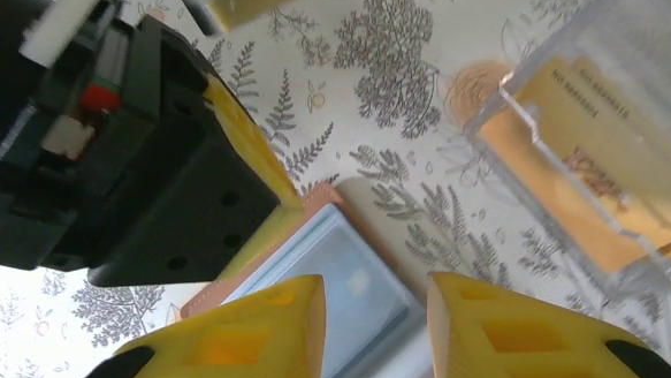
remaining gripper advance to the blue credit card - 8.3 centimetres
